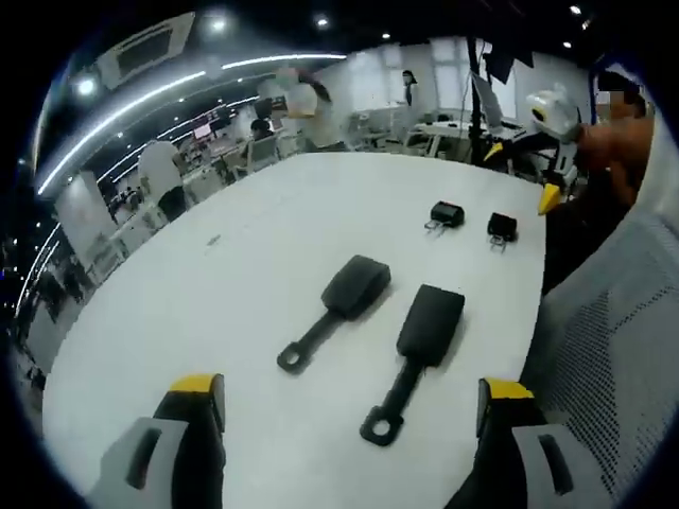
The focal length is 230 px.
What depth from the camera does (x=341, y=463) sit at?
0.126m

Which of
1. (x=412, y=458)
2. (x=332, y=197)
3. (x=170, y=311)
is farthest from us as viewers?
(x=332, y=197)

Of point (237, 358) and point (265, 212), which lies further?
point (265, 212)

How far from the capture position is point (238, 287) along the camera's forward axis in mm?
289

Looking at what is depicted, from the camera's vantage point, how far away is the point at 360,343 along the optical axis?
8.02 inches

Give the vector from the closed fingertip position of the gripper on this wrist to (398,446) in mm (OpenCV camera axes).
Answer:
(34, 77, 14)

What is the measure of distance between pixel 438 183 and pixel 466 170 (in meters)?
0.118

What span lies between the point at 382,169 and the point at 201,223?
1.623ft

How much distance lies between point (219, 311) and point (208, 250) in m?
0.188

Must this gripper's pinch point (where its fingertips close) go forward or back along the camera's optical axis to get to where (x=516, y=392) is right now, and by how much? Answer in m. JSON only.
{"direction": "back", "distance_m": 0.047}

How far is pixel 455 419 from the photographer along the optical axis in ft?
0.441

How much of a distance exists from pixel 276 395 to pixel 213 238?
378mm

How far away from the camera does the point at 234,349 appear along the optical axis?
0.712ft

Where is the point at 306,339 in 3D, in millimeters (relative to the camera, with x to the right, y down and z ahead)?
(-42, 69, 213)

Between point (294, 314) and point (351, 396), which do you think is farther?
point (294, 314)

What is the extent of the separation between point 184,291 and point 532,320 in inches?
19.68

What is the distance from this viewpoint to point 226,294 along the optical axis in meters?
0.284

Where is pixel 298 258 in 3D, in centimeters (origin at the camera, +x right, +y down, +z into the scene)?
(-7.0, -1.6, 30.9)

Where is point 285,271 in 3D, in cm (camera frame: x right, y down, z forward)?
(-8.4, 0.3, 29.4)

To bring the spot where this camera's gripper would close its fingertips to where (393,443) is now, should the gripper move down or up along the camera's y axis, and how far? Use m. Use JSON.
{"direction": "down", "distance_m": 0.075}

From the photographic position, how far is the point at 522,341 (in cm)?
16.1

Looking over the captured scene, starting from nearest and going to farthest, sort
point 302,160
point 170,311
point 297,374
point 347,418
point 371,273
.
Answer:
point 347,418 → point 297,374 → point 371,273 → point 170,311 → point 302,160

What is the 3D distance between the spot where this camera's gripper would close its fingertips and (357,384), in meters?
0.072

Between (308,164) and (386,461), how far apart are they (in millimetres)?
709

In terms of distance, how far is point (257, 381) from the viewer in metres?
0.189

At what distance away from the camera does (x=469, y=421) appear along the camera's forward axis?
0.129 m

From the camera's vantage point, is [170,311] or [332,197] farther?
[332,197]
